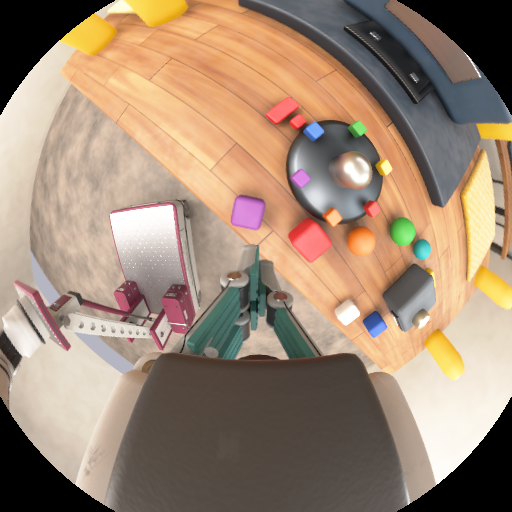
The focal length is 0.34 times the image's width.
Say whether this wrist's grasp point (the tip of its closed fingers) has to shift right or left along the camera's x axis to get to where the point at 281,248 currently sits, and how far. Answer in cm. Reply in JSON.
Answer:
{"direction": "right", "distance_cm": 4.8}

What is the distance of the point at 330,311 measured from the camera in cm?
40.8

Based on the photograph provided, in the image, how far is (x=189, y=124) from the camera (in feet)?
0.807

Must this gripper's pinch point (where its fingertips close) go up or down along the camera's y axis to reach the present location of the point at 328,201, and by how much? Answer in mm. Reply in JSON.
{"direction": "up", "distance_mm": 111}

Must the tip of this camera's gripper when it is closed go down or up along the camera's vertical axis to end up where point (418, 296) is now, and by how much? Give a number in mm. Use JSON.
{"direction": "down", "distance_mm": 81}

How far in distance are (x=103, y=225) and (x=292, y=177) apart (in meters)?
1.624

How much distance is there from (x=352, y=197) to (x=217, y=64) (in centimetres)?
37.5

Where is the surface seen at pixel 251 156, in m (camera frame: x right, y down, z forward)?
(-0.008, -0.174, 0.274)

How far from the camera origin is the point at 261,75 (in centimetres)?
20.4

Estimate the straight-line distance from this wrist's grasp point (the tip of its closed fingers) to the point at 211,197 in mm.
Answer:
229

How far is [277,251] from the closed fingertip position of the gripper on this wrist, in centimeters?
21.9

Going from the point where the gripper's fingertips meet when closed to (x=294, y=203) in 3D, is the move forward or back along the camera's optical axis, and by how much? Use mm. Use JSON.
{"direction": "forward", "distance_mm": 175}

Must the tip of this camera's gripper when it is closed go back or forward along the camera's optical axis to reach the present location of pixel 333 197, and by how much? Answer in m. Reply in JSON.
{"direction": "forward", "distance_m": 0.141}

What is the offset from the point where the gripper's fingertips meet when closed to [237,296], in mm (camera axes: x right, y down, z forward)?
(-10, 1, -51)

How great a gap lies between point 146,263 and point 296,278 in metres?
0.983

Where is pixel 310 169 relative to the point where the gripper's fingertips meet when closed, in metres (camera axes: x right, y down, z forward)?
(0.088, -0.159, 0.124)

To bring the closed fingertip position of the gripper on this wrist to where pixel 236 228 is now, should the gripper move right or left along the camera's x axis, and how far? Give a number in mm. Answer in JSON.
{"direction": "left", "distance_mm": 38}

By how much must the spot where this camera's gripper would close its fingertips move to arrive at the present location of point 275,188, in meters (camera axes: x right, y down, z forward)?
(0.033, -0.138, 0.165)

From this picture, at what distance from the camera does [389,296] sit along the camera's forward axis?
357 mm

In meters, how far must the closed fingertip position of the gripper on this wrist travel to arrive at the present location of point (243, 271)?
0.036
